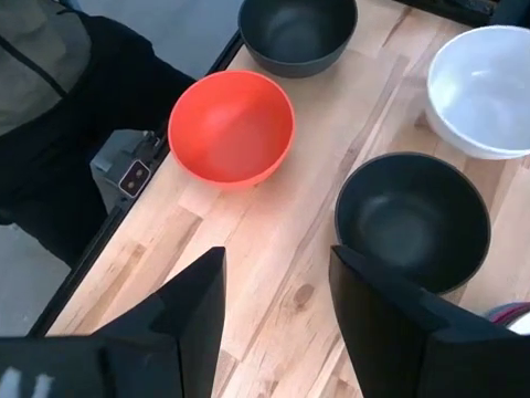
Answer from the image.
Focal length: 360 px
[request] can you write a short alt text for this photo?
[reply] an open black gripper above a wooden table with several colorful bowls, and a person in dark pants beside it.
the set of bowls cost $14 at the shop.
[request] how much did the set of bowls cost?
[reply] the set of bowls cost $14.
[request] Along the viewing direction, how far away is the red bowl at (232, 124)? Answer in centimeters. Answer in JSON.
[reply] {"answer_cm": 46.8}
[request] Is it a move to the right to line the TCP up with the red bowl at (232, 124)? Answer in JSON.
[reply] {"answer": false}
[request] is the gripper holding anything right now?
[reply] no, its jaws are open and it doesn't seem to be holding anything.
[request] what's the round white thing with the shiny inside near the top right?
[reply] it's a white bowl.
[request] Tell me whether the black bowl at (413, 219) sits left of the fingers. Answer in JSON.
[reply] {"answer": false}
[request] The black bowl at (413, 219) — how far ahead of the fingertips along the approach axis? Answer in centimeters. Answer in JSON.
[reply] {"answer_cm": 27.8}
